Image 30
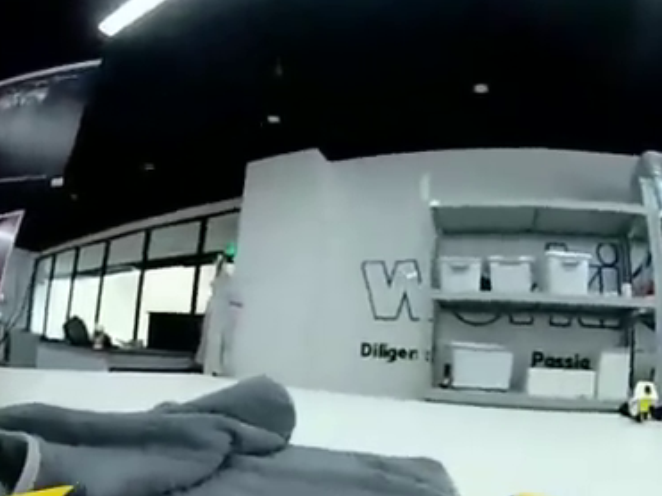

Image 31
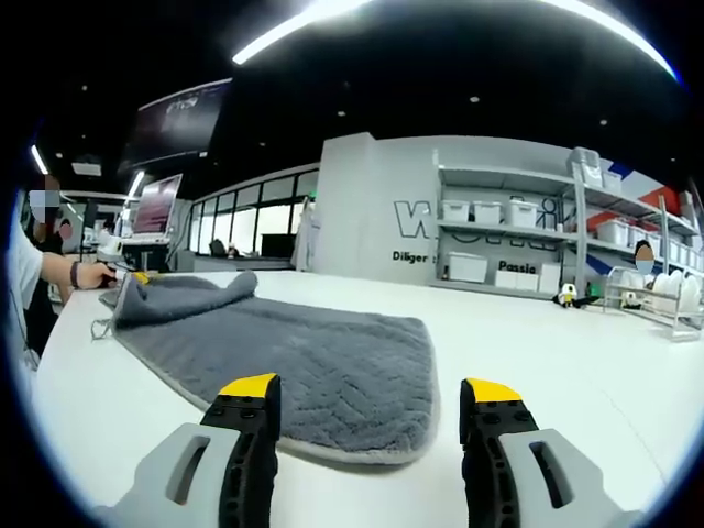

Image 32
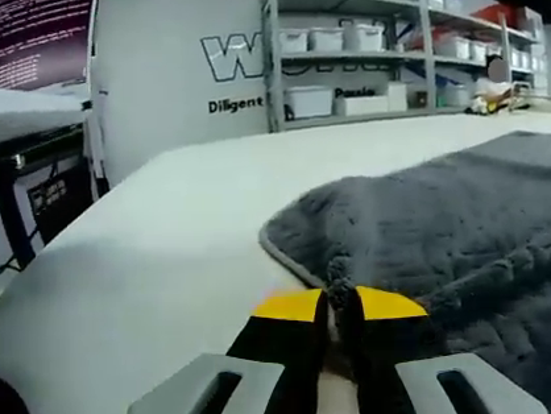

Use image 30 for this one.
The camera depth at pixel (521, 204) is 6.8 feet.
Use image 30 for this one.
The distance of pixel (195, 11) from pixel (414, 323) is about 8.5 feet.
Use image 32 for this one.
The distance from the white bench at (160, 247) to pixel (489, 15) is 16.9 feet.
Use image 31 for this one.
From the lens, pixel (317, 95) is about 6.7 feet away.
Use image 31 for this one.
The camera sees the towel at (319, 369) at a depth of 0.6 feet.
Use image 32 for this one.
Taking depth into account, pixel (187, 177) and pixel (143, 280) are 1.1 feet apart.
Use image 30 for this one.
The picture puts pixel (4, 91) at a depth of 2.2 feet.
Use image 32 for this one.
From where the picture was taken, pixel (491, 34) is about 8.2 feet away.
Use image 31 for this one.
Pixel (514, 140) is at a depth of 7.1 feet.
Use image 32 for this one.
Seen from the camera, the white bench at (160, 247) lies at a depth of 0.8 feet.
